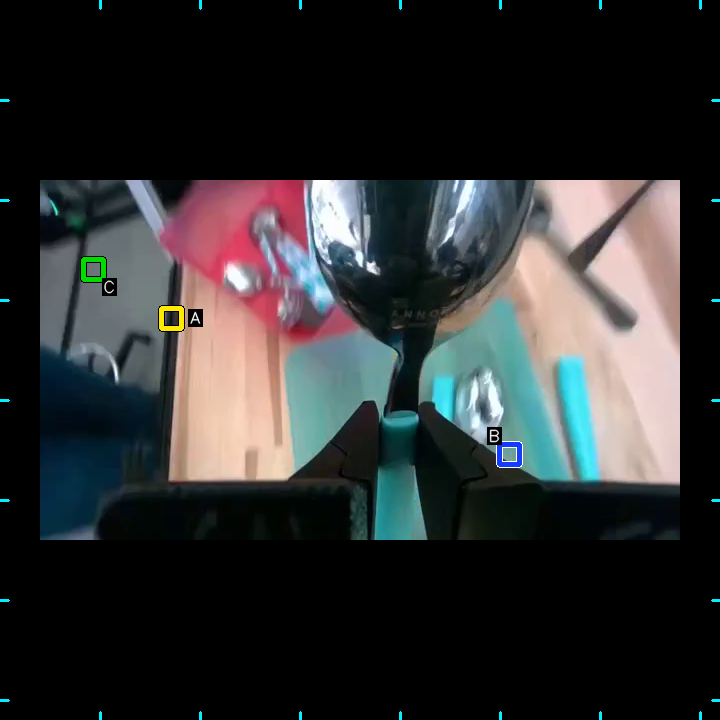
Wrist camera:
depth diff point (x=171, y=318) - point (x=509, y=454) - 151 mm
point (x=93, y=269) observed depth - 1708 mm
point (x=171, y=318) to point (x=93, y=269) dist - 1815 mm
